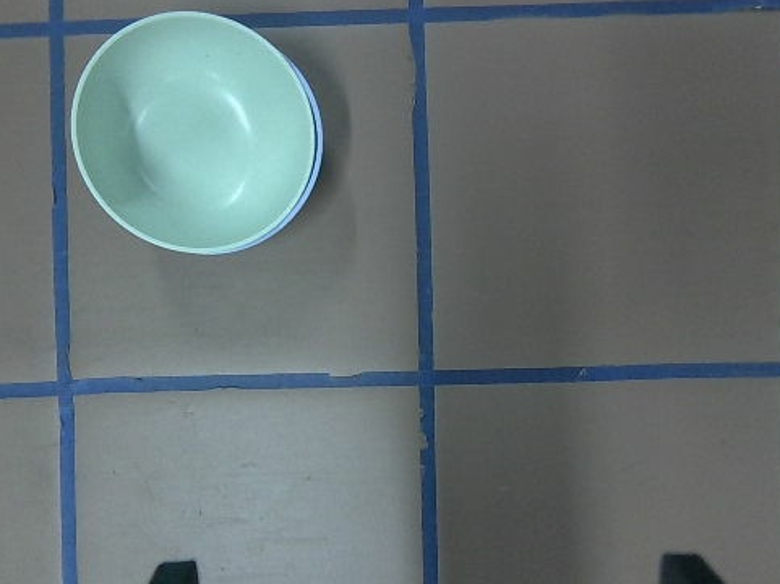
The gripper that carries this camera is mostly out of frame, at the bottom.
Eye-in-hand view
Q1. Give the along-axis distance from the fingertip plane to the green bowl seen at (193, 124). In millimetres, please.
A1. Approximately 349 millimeters.

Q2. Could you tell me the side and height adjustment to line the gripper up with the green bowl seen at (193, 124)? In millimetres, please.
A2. Left 128 millimeters, then up 137 millimeters.

